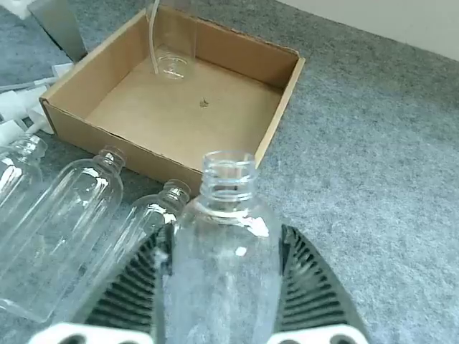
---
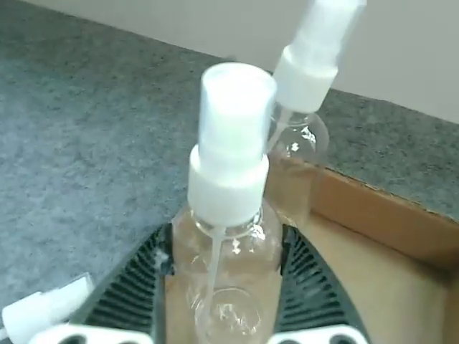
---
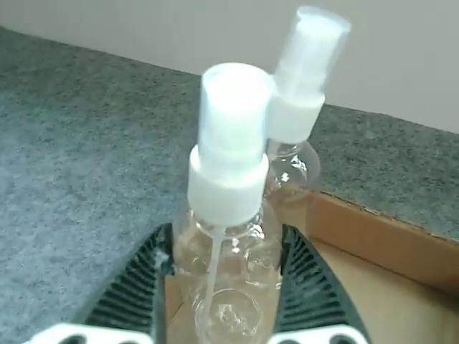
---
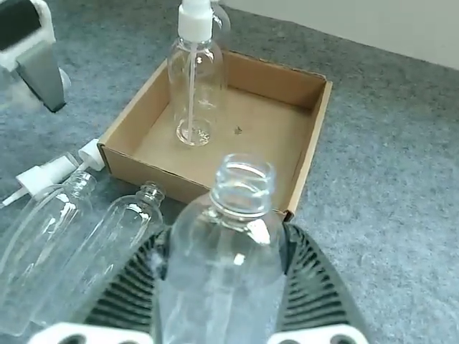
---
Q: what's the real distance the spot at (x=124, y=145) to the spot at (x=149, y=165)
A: 2 inches
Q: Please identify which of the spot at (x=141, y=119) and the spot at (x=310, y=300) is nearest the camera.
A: the spot at (x=310, y=300)
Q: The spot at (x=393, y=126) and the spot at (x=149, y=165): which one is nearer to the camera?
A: the spot at (x=149, y=165)
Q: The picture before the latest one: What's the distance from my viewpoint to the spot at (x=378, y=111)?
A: 12 inches
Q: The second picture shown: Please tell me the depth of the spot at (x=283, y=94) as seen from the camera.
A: 5 inches
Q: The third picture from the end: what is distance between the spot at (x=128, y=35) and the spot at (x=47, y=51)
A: 4 inches
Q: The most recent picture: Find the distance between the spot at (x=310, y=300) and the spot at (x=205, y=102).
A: 8 inches
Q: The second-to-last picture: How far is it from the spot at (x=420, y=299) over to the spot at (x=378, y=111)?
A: 7 inches
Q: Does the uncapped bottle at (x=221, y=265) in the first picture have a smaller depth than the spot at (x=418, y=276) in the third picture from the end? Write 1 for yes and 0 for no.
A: 1
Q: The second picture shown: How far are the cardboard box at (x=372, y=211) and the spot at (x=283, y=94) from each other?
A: 4 inches
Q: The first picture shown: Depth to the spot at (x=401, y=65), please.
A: 15 inches
